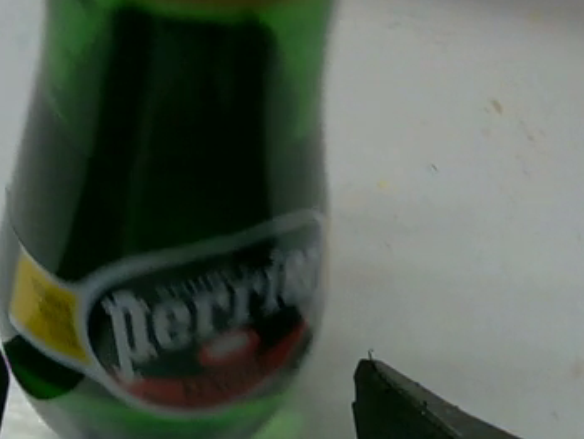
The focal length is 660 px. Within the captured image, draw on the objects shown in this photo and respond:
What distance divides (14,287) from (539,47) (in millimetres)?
262

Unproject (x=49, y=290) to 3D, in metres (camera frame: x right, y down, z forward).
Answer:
(-0.034, 0.010, 0.088)

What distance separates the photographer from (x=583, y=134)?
0.925 ft

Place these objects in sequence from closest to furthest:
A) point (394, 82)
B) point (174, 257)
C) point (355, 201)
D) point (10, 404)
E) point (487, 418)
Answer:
1. point (174, 257)
2. point (10, 404)
3. point (487, 418)
4. point (355, 201)
5. point (394, 82)

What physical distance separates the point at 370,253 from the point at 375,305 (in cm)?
1.9

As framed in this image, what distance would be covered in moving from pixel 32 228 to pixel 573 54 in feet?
0.889

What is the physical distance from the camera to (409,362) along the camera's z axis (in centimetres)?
22.4

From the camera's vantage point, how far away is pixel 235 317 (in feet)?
0.291

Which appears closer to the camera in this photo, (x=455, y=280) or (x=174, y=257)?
(x=174, y=257)

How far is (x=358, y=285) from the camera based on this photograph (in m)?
0.233

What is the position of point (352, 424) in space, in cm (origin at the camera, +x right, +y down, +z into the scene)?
(2.0, 6.6, 21.1)

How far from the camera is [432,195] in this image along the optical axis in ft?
0.839

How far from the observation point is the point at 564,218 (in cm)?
26.3

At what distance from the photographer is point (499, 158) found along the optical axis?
0.883 feet

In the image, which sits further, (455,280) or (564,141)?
(564,141)

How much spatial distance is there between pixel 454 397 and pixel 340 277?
0.055 metres

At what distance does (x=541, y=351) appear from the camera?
0.236 meters

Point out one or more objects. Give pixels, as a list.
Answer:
- Perrier bottle (164, 222)
